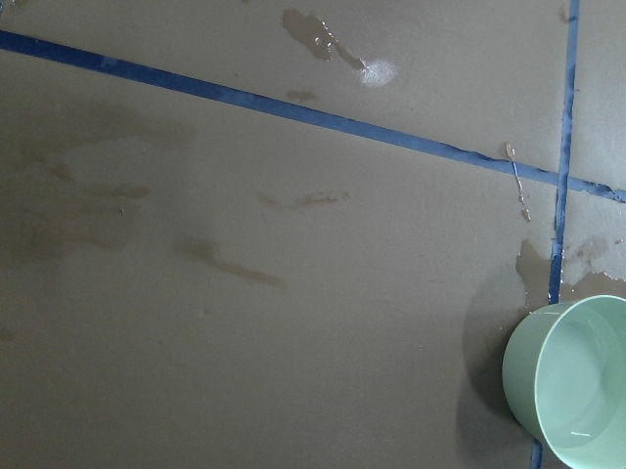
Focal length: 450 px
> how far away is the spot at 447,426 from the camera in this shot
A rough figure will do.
31 centimeters
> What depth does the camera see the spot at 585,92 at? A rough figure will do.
37 centimeters
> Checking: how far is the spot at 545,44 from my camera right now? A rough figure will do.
36 centimeters
